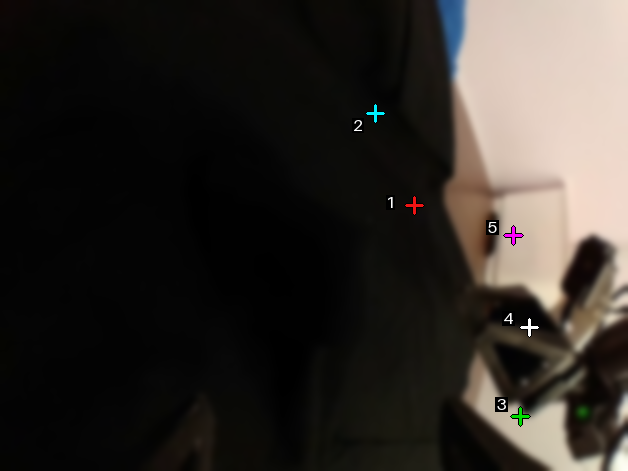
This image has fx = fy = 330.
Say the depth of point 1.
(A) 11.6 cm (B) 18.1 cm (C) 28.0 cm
C
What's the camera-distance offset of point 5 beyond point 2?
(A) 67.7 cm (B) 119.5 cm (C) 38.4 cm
C
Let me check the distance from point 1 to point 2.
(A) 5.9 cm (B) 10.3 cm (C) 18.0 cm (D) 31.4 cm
B
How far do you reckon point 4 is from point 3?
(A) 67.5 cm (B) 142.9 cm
A
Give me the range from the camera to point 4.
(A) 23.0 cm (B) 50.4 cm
A
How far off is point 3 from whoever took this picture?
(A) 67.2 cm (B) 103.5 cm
A
